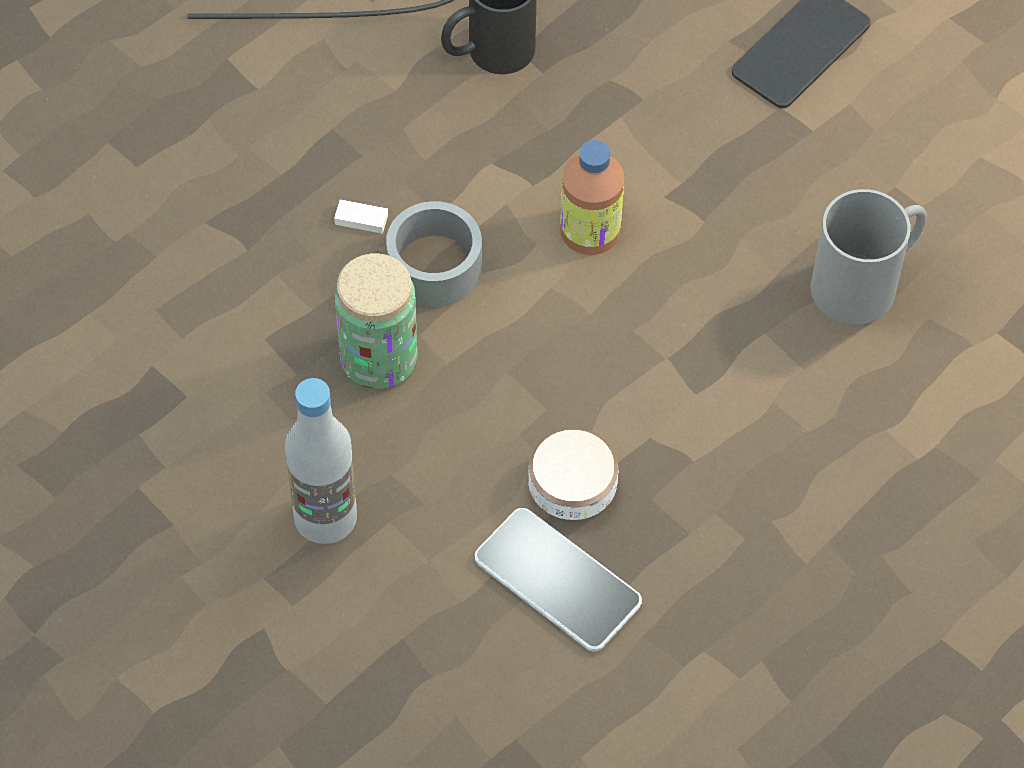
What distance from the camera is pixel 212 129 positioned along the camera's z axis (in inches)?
111.46

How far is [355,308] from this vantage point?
2561 millimetres

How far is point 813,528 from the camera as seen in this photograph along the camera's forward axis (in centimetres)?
260.2

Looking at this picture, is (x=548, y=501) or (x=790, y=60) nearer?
(x=548, y=501)

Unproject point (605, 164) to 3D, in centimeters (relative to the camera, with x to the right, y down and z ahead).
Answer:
(9.0, -21.2, 265.5)

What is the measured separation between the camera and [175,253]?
2.753 meters

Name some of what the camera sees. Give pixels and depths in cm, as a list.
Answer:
- bottle (320, 467): 246.6 cm
- can (573, 474): 259.0 cm

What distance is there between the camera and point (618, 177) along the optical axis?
2.682 metres

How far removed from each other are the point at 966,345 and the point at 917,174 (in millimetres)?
207

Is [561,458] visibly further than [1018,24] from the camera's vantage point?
No

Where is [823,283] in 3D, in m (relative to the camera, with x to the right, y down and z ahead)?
(0.305, -0.098, 2.689)

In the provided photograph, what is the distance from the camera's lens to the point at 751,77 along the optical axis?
2861 millimetres

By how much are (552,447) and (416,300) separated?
0.227m

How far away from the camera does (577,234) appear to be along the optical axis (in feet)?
8.961

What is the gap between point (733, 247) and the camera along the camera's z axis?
9.066ft

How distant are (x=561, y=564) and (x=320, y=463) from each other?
0.263 m

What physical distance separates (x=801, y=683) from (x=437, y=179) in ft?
2.151
